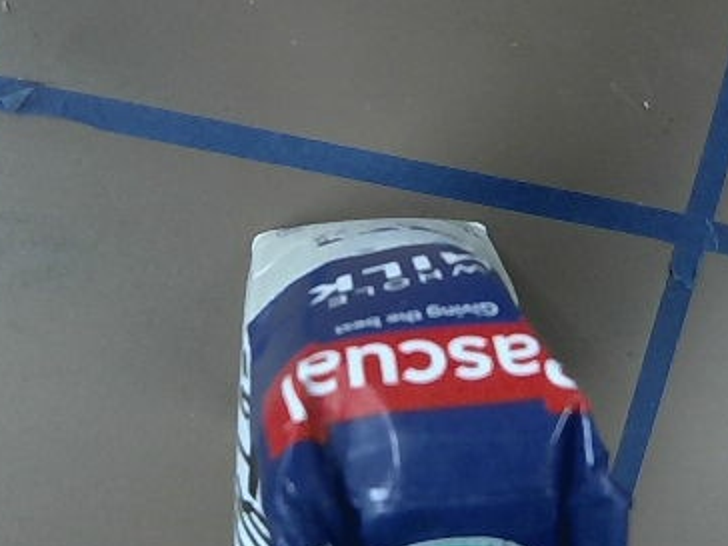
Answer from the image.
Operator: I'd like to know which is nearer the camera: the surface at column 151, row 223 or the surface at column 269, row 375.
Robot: The surface at column 269, row 375.
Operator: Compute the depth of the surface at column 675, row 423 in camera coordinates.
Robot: Around 31.9 cm.
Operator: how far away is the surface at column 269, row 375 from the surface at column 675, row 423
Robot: Around 20.9 cm.
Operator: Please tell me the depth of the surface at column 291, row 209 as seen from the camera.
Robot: Around 29.6 cm.
